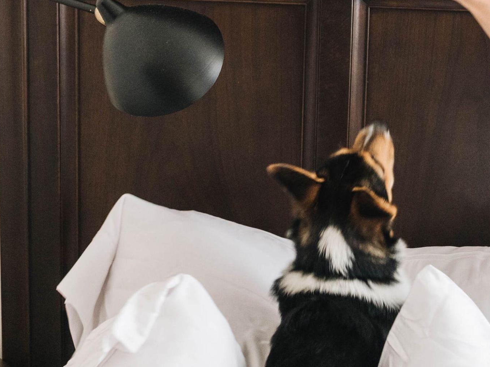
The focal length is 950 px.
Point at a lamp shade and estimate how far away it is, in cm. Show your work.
Position in the image: (158, 56)
Opposite edges: (104, 41), (217, 74)
Apparent size = √((217 − 104)² + (74 − 41)²) = 118 px
True size ≈ 13.5 cm
Depth = focal length × true size ÷ apparent size = 950 × 13.5 ÷ 118 = 108.7 cm
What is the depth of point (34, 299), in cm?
151.4
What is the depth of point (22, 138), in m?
1.476
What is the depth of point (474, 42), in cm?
145.7
